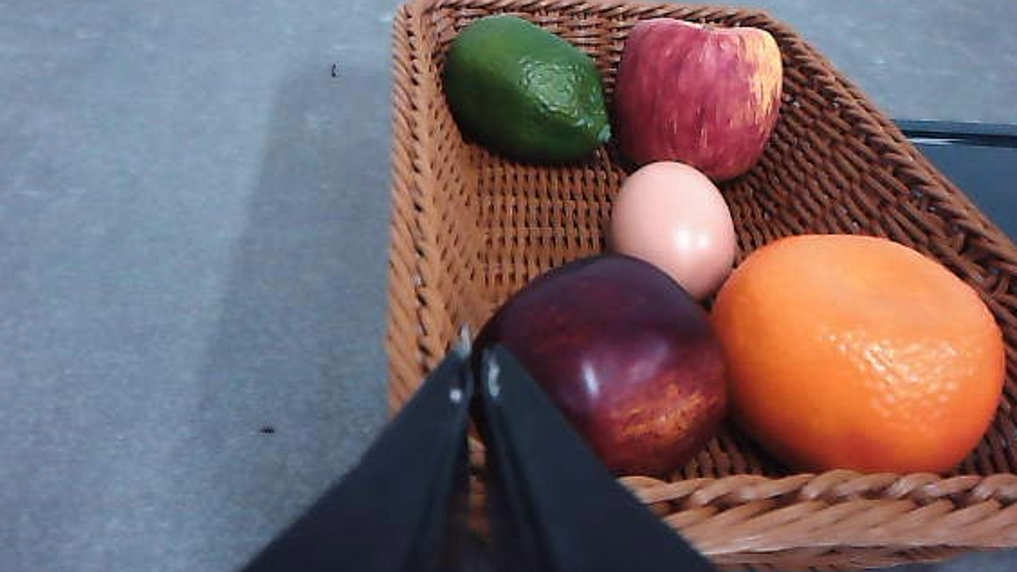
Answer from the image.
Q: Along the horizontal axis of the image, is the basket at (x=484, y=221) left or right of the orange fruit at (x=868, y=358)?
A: left
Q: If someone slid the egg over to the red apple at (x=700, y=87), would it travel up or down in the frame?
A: up
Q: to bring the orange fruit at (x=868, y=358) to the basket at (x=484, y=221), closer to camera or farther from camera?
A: farther
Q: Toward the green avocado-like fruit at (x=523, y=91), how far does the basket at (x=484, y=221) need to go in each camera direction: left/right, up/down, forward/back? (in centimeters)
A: right by 1.7 centimeters, then up by 5.5 centimeters, then forward by 1.3 centimeters
